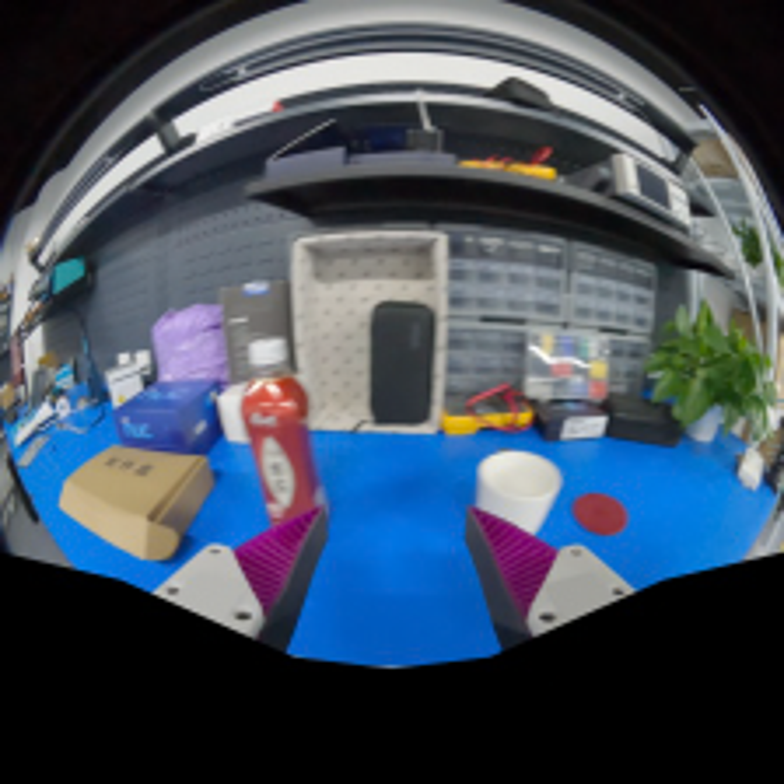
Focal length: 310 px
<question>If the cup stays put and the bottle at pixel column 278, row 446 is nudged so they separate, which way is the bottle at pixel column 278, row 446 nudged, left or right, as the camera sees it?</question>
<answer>Left</answer>
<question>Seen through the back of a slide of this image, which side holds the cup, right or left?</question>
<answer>Left</answer>
